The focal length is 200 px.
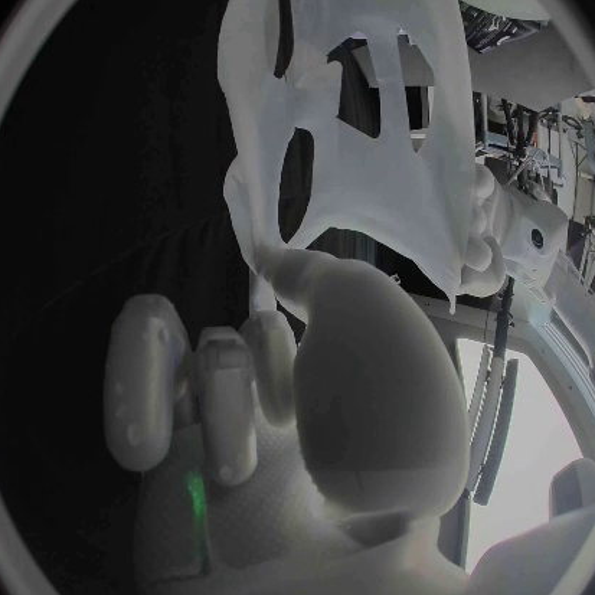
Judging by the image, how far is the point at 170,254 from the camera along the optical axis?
358mm

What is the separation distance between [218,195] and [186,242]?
12.9cm

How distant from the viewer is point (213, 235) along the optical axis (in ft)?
1.467

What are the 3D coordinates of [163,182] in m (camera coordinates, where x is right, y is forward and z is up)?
(-0.274, 0.318, 0.192)

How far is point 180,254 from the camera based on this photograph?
0.379 metres

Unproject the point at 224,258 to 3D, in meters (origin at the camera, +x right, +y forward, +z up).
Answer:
(-0.192, 0.485, 0.083)

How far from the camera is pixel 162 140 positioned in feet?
0.963

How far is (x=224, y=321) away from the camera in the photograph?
0.509 m

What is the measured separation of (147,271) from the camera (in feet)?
1.049

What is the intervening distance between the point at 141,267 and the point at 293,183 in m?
0.603

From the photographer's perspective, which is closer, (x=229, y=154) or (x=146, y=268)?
(x=146, y=268)

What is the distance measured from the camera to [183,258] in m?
0.386

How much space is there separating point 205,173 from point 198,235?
121 mm

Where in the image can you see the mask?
(379, 124)

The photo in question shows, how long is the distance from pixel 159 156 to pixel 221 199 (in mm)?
177

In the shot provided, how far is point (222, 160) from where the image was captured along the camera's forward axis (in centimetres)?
43.0
